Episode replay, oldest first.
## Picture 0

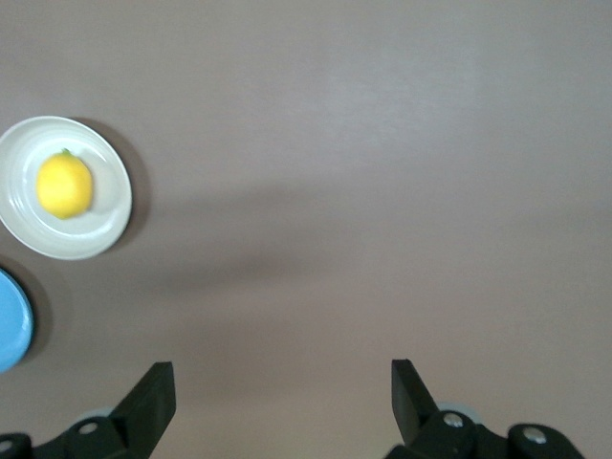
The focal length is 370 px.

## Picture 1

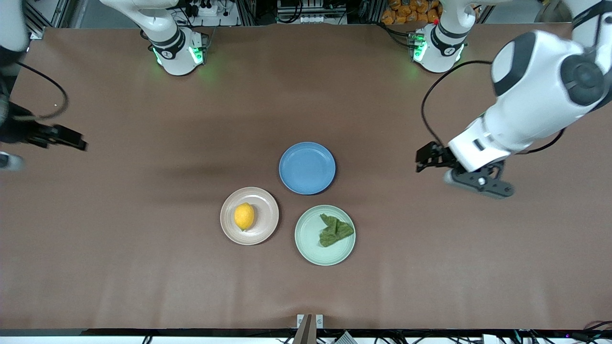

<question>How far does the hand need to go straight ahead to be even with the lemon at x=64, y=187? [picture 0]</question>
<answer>32.2 centimeters.</answer>
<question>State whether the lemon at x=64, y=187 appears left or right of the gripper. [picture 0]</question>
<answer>Left.</answer>
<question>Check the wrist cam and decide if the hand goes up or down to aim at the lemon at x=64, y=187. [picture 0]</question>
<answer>Up.</answer>
